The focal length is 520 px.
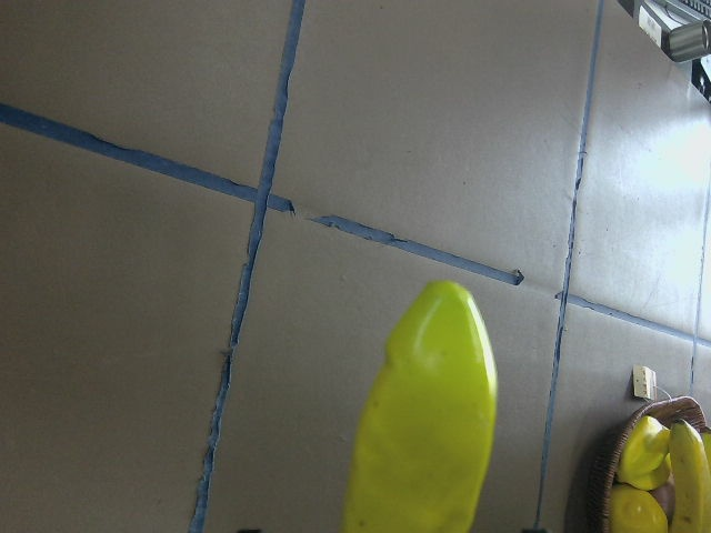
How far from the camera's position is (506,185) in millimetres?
527

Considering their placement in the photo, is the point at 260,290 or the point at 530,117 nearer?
the point at 260,290

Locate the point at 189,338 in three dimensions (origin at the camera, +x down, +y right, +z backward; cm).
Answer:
(4.4, -10.6, -32.9)

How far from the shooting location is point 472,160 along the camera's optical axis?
495mm

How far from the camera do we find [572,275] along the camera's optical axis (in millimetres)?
605

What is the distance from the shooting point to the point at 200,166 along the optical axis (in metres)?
0.33

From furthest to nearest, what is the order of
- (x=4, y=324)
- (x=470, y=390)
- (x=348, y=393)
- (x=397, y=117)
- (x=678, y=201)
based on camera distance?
1. (x=678, y=201)
2. (x=397, y=117)
3. (x=348, y=393)
4. (x=4, y=324)
5. (x=470, y=390)

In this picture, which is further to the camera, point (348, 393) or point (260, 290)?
point (348, 393)

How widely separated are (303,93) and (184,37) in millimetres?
90

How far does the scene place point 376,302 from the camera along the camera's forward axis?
423 millimetres

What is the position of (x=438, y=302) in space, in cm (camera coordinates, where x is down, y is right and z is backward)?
(0.8, 1.9, -12.3)

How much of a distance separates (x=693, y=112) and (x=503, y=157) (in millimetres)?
517

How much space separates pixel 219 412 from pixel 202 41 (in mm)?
242

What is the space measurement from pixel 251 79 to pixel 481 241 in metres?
0.27

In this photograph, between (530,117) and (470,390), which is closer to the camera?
(470,390)

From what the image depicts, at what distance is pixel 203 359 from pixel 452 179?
275 mm

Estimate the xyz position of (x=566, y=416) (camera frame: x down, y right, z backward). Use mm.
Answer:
(171, 243, -597)

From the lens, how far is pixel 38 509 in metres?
0.28

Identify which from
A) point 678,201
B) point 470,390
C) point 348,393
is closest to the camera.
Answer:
point 470,390

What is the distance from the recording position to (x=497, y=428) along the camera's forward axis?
0.52 meters

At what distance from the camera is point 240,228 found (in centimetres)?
35.0

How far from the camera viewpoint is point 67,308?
28.7 centimetres

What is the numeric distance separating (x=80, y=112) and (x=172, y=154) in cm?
5.4
